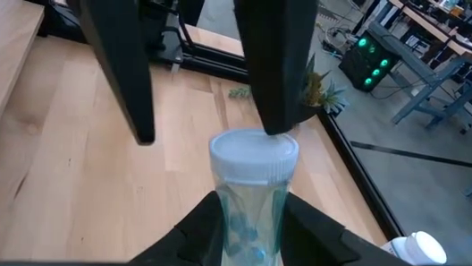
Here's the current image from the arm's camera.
If someone wrongly assumed the white cap near <253, 156> and the white bottle near <417, 249> were equally far from the camera, would they underestimate or overestimate how big the white bottle near <417, 249> is compared with the white cap near <253, 156>?
Answer: underestimate
To drag the white bottle near <417, 249> toward the middle of the image, which side of it do you hold, right or left?
Answer: left
If this photo were placed immediately to the right of another photo, would the white bottle near <417, 249> be closer to the join than to this photo's outer edge?
Answer: no
